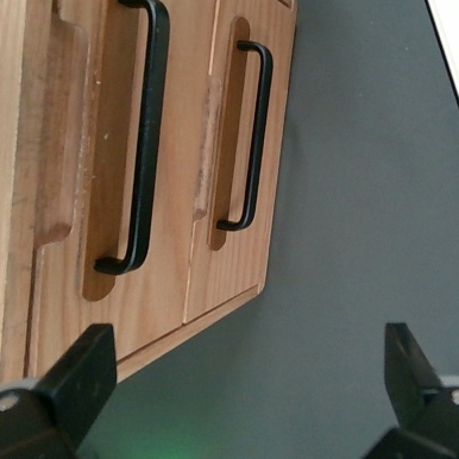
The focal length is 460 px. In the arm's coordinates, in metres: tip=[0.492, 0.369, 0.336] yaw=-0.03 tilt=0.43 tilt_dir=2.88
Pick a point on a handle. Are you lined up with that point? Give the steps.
Handle: at (134, 0)
Spot straight below the gripper: (407, 213)
Offset right in the picture ≈ -0.110 m
Offset up in the picture ≈ 0.152 m
Picture right, in the arm's axes = (cos(yaw), sin(yaw)) = (cos(-0.03), sin(-0.03)) = (1.000, -0.030)
Picture up, in the arm's axes = (-sin(yaw), cos(yaw)) = (0.030, 1.000)
Move = offset right × picture right + offset up × picture up = -0.110 × (1.000, -0.030) + 0.152 × (0.030, 1.000) = (-0.105, 0.155) m
Goal = tip + move = (0.492, 0.369) + (-0.105, 0.155) = (0.387, 0.524) m
Distance to move = √((-0.105)² + 0.155²) = 0.187 m
Lined up (within 0.02 m)? 0.187 ≥ 0.02, so no
